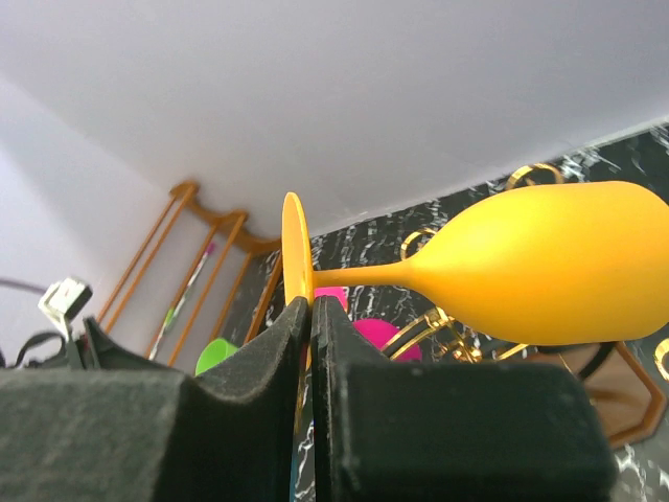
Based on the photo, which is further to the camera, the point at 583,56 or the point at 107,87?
the point at 107,87

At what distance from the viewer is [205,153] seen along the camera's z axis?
931 mm

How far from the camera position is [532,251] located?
17.1cm

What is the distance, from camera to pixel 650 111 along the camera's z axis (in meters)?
0.635

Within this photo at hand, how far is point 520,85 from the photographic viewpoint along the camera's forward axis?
2.138ft

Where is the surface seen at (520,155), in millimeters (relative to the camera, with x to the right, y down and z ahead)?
(341, -184, 755)

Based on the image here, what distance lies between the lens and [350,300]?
84.8cm

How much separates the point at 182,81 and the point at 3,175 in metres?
0.411

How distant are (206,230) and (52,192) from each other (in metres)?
0.368

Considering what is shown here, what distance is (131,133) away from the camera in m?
0.928

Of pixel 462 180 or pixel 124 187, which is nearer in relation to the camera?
pixel 462 180

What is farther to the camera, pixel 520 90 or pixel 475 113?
pixel 475 113

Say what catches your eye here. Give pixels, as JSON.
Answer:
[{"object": "yellow glass", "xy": [543, 263]}]

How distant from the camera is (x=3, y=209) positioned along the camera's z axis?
805 millimetres

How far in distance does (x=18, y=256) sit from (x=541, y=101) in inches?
39.81

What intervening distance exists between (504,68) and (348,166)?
0.350 meters

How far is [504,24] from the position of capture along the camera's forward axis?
1.923 feet

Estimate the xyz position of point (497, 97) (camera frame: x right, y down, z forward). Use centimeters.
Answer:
(26.8, -26.1, 67.8)
